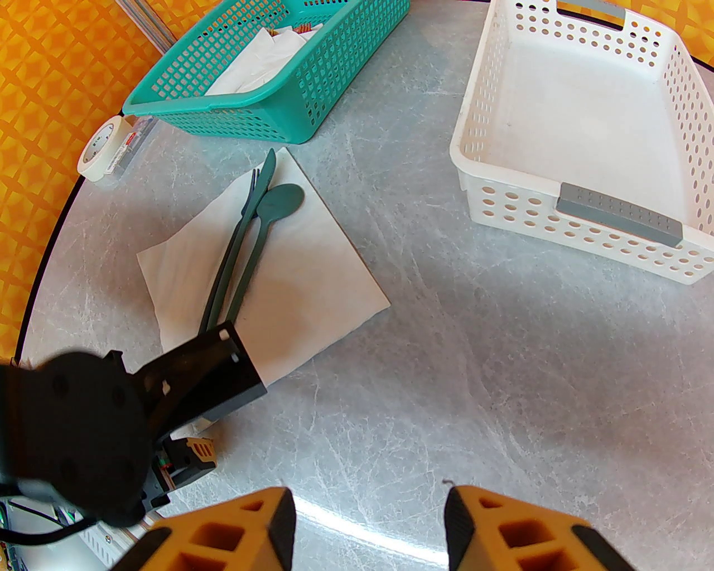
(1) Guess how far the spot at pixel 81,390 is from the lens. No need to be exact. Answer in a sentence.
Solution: The camera depth at the spot at pixel 81,390 is 102 mm.
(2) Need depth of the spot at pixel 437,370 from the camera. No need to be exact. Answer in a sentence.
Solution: The distance between the camera and the spot at pixel 437,370 comes out to 244 mm.
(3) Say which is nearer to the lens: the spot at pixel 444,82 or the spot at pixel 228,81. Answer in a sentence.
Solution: The spot at pixel 444,82 and the spot at pixel 228,81 differ in depth, and the closer of them is the spot at pixel 444,82.
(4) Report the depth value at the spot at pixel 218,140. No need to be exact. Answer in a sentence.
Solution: In camera coordinates, the spot at pixel 218,140 has a depth of 384 mm.
